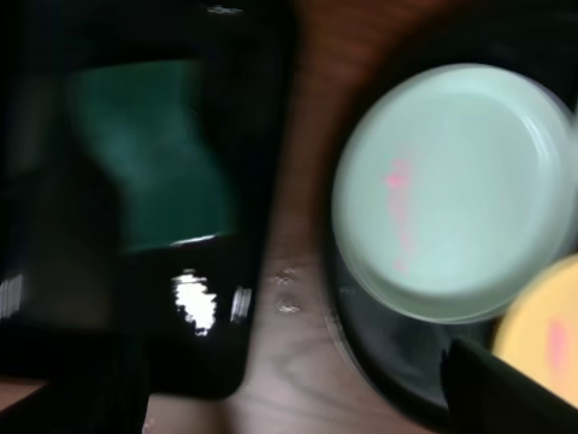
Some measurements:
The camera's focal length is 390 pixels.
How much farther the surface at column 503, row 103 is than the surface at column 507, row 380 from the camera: 211 mm.
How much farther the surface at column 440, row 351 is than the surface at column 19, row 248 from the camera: 45 mm.
